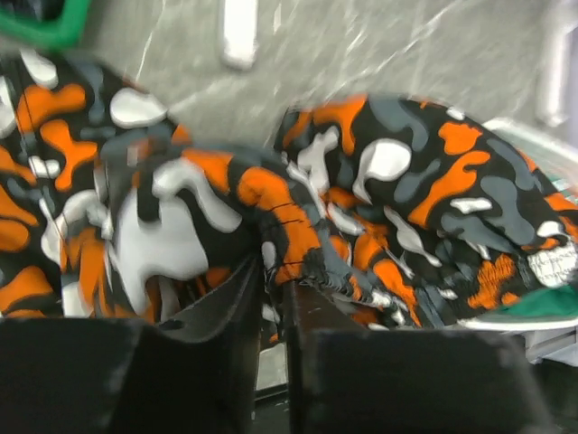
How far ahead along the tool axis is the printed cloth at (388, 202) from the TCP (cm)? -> 9.2 cm
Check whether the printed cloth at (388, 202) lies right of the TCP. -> yes
